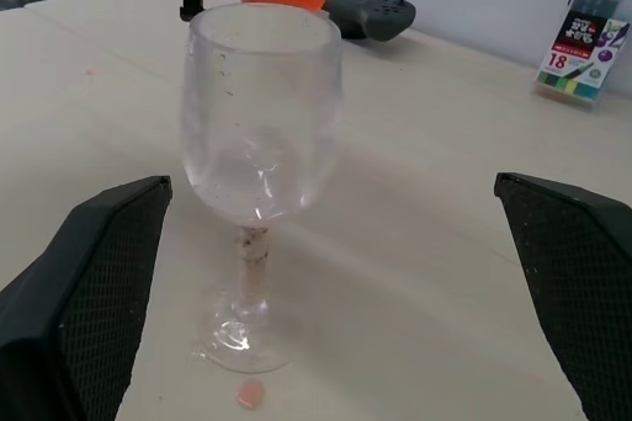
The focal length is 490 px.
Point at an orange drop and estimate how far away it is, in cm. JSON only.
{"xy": [251, 393], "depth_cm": 23.9}
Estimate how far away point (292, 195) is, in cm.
20.1
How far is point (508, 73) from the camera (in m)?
0.615
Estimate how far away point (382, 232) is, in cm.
34.6
